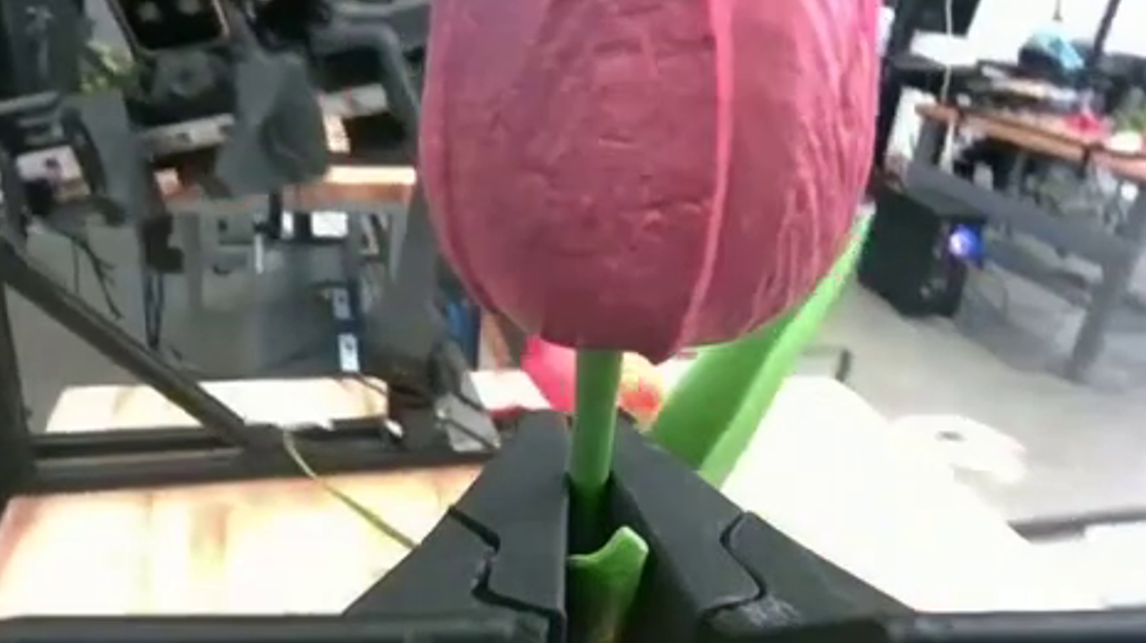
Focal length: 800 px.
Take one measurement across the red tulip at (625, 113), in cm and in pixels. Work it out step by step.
Physical size ≈ 4.5 cm
Opposite edges: (425, 103), (871, 126)
Size in the image = √((871 - 425)² + (126 - 103)²) = 447 px
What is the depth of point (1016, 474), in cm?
227.5
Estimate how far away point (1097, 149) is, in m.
2.82
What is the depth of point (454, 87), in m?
0.08
